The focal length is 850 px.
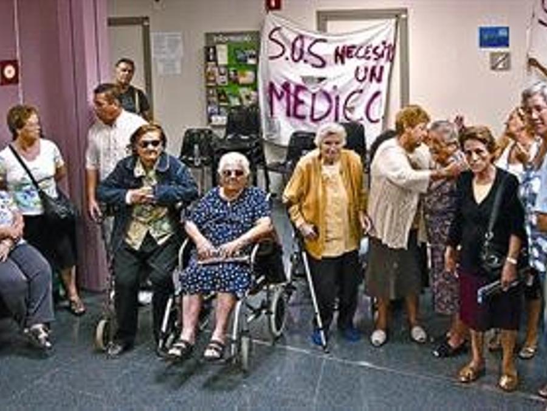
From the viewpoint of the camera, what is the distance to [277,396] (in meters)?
3.85

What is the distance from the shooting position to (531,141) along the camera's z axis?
380cm

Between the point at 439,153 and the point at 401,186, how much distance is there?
0.80 ft

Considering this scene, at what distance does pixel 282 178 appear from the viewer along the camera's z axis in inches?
324

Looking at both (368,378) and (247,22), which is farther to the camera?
(247,22)

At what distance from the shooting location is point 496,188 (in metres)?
3.63

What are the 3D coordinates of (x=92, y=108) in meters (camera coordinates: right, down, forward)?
(-1.13, -0.60, 5.38)

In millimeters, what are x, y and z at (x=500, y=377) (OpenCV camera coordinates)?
(1044, 788, 3903)

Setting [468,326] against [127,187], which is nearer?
[468,326]

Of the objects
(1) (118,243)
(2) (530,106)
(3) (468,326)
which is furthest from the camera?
(1) (118,243)

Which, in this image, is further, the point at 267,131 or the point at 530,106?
the point at 267,131

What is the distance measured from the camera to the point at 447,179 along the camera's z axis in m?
4.11

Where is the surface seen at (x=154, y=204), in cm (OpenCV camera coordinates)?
(-62, -1, 446)

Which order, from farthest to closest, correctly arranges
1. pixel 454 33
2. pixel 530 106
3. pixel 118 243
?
1. pixel 454 33
2. pixel 118 243
3. pixel 530 106

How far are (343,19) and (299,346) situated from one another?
4.30 meters

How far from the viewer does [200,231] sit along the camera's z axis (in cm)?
434

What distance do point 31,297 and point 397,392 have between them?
1.98 m

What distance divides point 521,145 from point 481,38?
4016 millimetres

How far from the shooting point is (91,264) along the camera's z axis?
5542mm

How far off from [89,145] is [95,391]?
69.0 inches

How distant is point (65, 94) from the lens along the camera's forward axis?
17.7ft

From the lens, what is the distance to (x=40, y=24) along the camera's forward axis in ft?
17.7

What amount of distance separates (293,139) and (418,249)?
352cm
